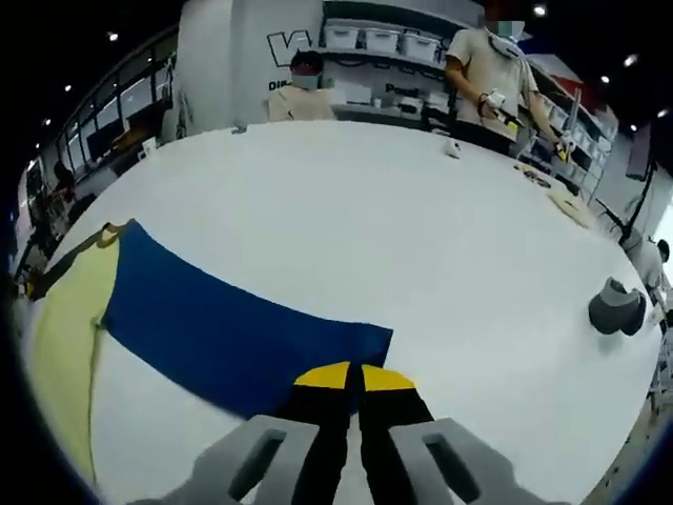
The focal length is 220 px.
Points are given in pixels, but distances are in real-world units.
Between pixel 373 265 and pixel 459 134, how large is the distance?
109.7 cm

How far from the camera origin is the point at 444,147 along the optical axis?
658 mm

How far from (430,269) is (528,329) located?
0.475 ft

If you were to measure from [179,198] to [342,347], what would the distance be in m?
0.416

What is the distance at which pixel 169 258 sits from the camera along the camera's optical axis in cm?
22.0

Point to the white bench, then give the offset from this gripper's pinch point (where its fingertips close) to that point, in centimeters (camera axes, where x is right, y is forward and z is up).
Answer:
(421, 242), offset (8.4, 14.5, 8.0)

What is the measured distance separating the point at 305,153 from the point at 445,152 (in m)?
0.450

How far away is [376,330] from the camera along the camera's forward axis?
0.582 feet

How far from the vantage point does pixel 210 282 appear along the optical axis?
0.665 ft

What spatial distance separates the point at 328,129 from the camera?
0.680 meters

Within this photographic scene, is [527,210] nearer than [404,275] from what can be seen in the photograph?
No

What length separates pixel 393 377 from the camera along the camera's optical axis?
0.305 ft

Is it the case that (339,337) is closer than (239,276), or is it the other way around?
(339,337)

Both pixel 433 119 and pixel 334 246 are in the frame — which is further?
pixel 433 119

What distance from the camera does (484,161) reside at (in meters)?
0.629

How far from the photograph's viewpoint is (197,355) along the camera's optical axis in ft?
0.481

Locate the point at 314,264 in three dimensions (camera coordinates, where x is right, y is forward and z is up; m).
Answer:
(-0.033, 0.235, -0.003)

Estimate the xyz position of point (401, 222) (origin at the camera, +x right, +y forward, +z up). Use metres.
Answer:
(0.076, 0.299, 0.054)
